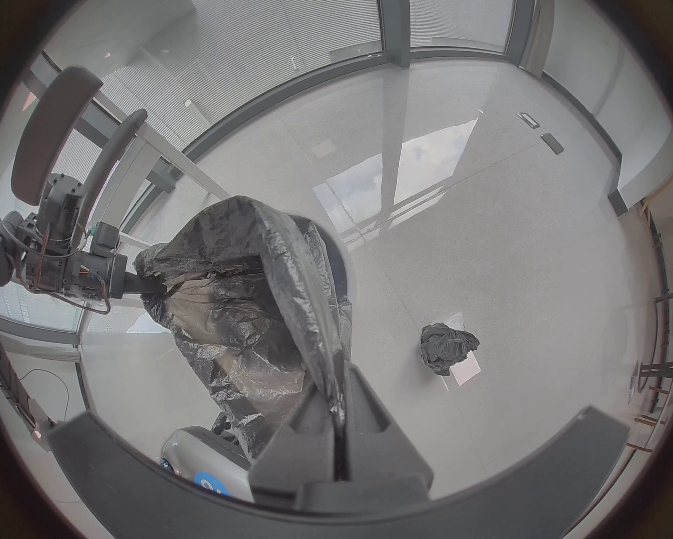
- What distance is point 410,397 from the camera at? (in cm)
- 36.1 cm
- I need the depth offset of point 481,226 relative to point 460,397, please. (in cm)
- 7.9 cm
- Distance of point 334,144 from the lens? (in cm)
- 57.1 cm
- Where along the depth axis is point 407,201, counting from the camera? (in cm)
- 47.0 cm
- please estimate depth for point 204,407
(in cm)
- 44.4 cm
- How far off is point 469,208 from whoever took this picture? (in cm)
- 42.9 cm
